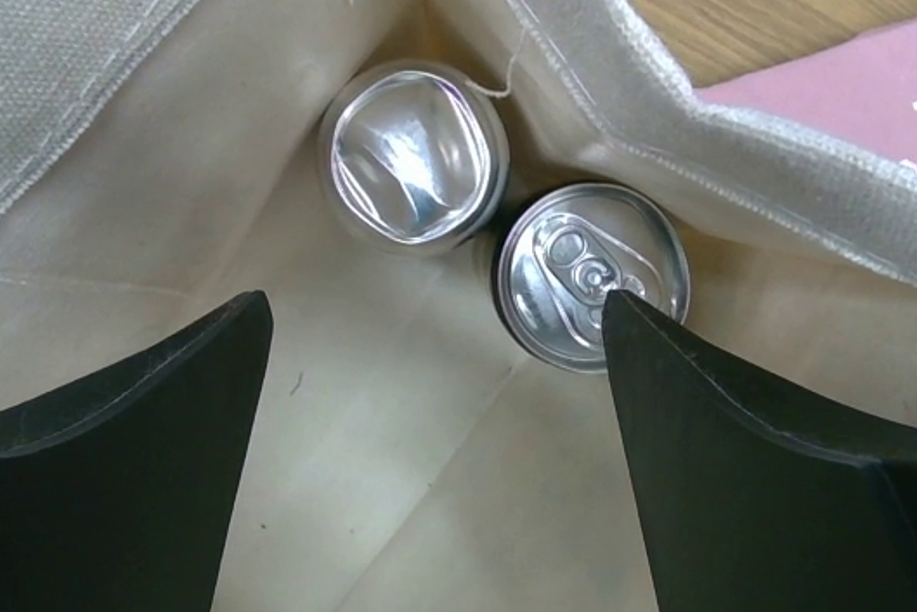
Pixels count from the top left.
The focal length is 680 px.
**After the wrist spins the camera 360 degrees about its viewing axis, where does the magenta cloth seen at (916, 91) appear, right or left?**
right

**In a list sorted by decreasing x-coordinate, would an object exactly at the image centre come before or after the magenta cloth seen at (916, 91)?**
after

